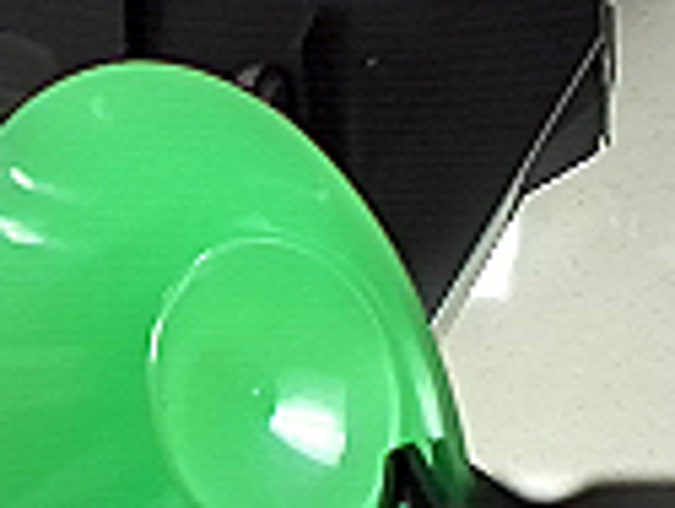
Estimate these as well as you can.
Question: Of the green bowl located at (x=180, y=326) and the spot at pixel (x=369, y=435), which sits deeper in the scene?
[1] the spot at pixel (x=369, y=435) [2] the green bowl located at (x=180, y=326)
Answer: [2]

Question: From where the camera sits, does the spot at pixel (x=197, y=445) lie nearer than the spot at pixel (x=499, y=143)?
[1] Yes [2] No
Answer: [1]

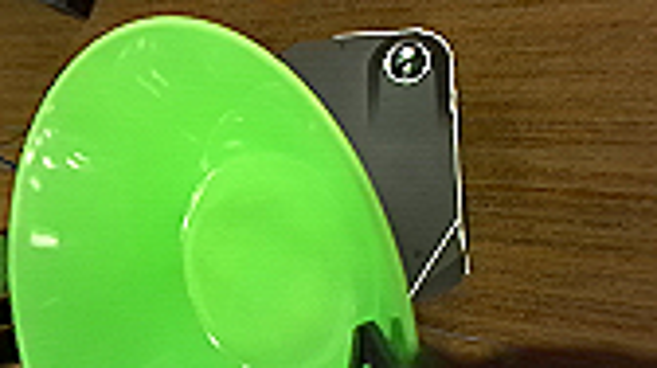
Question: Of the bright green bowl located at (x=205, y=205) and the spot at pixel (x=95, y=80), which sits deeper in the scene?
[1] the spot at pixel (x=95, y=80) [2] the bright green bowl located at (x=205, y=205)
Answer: [2]

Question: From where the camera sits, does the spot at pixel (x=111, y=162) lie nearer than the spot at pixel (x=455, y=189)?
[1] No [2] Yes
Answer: [2]

